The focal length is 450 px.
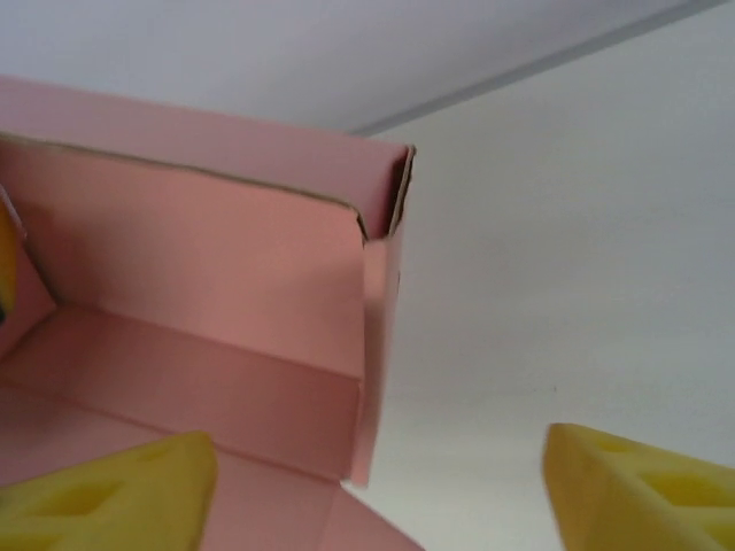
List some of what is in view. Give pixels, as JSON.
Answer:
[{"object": "paper box", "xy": [208, 264]}]

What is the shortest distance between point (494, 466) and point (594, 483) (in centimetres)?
20.5

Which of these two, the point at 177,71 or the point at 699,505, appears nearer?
the point at 699,505

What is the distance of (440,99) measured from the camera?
0.42m

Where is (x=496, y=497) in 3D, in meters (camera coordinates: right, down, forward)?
(0.072, 0.126, 0.253)

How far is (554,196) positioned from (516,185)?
3.2 cm

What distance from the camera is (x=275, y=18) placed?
369 mm

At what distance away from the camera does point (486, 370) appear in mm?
289

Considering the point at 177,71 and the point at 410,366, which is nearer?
the point at 410,366

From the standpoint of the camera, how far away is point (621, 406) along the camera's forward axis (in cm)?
24.1

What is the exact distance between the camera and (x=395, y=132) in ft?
1.46

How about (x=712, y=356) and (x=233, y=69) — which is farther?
(x=233, y=69)

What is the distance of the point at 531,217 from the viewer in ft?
1.05

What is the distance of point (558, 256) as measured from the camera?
29.7cm

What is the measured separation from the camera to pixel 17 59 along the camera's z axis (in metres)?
0.43

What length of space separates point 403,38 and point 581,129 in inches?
6.42

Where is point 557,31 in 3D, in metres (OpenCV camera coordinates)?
(0.150, -0.194, 0.354)

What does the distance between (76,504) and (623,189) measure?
32.2 centimetres
